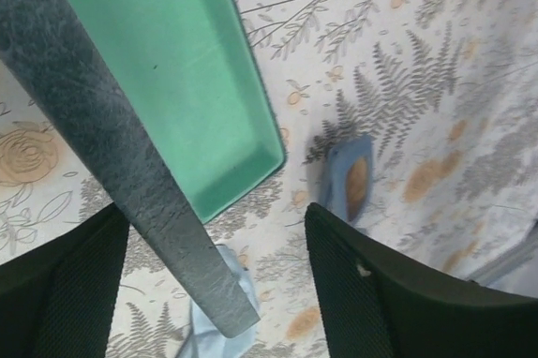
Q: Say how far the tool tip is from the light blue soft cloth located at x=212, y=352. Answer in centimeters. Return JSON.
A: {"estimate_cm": 19.1}
